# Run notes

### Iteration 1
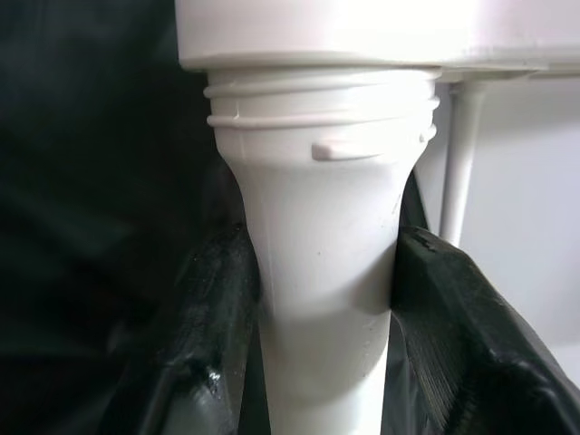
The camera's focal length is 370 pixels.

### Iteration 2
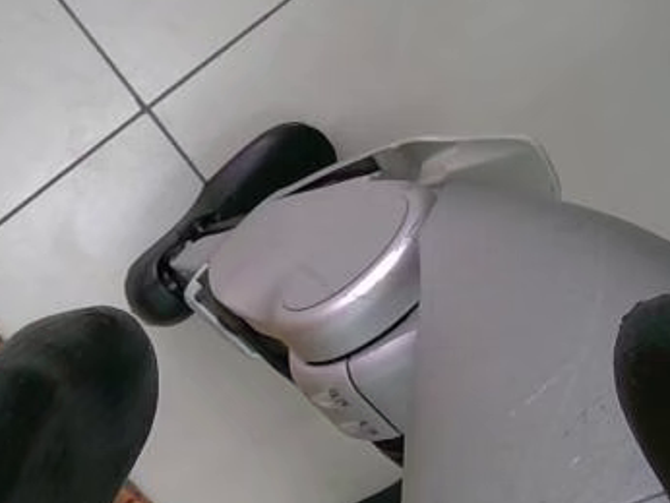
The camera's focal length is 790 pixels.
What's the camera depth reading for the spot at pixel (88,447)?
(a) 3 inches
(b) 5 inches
(a)
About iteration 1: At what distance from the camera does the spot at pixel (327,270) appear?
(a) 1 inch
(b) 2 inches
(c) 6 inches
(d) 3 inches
(d)
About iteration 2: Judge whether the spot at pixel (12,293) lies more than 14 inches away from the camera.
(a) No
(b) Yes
(b)
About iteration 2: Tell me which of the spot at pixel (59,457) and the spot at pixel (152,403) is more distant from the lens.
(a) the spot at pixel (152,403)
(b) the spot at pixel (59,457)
(a)
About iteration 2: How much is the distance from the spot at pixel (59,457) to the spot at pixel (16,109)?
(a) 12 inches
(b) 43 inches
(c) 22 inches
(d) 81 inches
(c)
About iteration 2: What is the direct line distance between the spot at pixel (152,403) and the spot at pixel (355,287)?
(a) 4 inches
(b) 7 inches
(b)
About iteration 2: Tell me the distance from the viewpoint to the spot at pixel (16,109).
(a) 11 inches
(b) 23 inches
(b)
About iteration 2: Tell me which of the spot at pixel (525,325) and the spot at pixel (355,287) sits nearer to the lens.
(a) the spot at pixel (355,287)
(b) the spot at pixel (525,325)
(b)
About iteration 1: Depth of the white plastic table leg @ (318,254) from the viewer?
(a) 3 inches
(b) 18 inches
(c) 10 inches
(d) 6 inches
(a)
